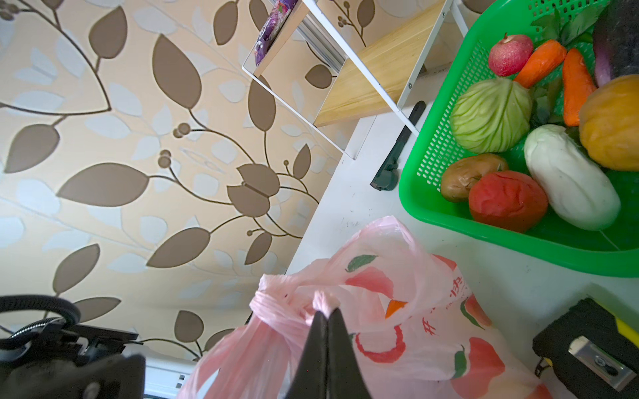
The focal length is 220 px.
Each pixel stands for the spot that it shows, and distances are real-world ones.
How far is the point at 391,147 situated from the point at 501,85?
10.70 inches

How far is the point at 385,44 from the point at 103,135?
64.0 cm

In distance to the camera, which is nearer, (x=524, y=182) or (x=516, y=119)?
(x=524, y=182)

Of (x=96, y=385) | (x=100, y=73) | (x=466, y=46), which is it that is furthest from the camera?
(x=100, y=73)

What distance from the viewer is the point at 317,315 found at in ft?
0.281

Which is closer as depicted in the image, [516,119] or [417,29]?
[516,119]

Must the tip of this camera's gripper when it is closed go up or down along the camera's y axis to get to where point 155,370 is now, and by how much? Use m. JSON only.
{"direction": "down", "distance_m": 0.223}

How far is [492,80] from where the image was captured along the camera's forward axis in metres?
0.305

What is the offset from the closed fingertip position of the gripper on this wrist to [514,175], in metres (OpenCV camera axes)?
(0.217, -0.071, 0.166)

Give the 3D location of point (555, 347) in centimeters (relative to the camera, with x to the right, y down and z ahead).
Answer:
(20.8, 13.2, 20.4)

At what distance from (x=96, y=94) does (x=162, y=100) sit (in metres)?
0.117

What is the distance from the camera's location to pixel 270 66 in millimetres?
660

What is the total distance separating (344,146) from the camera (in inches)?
32.20

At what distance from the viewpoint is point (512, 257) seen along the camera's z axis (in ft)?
0.925

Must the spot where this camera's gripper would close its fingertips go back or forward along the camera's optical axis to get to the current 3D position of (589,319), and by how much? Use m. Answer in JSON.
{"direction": "forward", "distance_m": 0.103}

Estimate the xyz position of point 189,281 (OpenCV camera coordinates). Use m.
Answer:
(-0.383, 0.227, 0.619)

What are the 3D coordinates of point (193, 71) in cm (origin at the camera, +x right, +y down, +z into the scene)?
(-34.0, -29.2, 56.7)

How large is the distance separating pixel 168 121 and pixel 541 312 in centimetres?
75.6

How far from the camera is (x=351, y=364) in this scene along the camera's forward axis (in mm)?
64

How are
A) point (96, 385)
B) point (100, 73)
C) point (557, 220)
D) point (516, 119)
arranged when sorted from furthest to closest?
point (100, 73)
point (516, 119)
point (557, 220)
point (96, 385)

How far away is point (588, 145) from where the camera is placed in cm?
22.9

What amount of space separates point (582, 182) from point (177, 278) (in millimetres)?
797

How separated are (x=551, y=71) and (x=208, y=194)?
73.6 centimetres

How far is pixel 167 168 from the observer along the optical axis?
1.847 ft

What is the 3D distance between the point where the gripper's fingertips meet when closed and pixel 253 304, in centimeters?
5.5

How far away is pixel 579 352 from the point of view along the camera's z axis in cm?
19.2

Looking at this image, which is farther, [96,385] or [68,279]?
[68,279]
